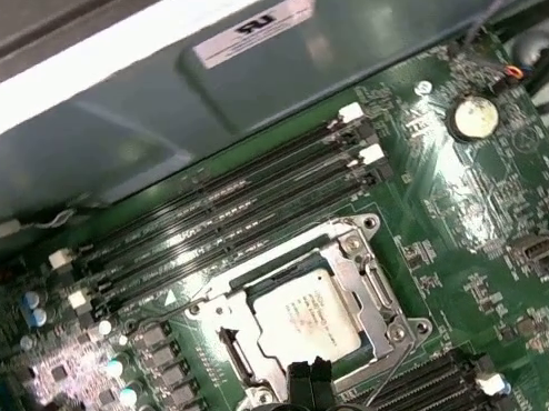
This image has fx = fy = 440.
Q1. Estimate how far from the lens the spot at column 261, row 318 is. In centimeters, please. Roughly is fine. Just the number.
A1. 21

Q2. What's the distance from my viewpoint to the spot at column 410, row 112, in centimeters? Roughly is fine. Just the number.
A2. 21

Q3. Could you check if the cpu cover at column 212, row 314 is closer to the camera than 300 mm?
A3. Yep

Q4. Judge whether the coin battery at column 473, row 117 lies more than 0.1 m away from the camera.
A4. Yep

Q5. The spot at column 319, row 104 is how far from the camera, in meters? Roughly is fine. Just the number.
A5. 0.21

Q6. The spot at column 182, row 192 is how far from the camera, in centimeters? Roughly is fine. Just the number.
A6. 21

